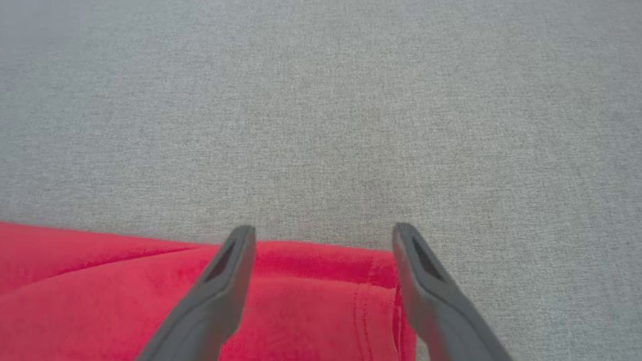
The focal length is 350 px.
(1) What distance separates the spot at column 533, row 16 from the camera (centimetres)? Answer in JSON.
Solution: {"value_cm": 27.4}
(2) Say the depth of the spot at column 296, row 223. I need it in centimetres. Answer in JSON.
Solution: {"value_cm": 20.5}
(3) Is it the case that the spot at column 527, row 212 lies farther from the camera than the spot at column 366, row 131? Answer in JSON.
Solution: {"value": false}
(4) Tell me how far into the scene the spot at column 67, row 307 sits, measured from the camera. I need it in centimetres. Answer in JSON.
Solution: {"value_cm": 19.1}
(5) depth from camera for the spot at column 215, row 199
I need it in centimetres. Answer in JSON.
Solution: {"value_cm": 21.7}
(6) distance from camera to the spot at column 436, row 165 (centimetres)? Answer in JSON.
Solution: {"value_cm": 21.4}
